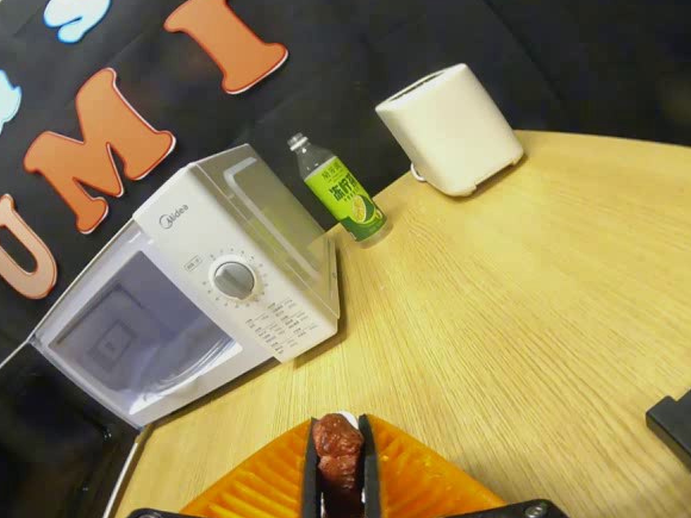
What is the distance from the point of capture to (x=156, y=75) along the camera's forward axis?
0.605 meters

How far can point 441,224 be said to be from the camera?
45.0cm

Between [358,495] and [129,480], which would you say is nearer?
[358,495]

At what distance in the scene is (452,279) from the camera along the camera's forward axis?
0.345 m

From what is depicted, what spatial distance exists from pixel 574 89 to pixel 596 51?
11.7 cm

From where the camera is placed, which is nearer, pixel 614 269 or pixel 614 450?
pixel 614 450

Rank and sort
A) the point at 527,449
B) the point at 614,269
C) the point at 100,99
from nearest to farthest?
the point at 527,449, the point at 614,269, the point at 100,99

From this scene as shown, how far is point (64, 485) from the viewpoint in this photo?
0.281 m

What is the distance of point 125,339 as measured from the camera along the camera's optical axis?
0.525 m

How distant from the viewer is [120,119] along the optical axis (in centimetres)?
63.2

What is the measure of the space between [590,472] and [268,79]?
2.523 feet

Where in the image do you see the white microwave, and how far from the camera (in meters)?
(236, 279), 0.324 meters

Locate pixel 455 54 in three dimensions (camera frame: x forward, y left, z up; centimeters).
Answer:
(63.1, -22.6, 46.5)

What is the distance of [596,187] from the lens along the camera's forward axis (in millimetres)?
295

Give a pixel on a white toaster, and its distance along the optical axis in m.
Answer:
(450, 126), 0.382 m

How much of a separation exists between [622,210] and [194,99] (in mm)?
724

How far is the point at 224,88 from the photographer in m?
0.637

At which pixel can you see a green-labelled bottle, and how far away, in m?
(343,193), 0.496 m

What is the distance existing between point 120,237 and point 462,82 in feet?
1.331

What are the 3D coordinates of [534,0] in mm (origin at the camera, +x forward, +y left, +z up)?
(492, -374, 565)
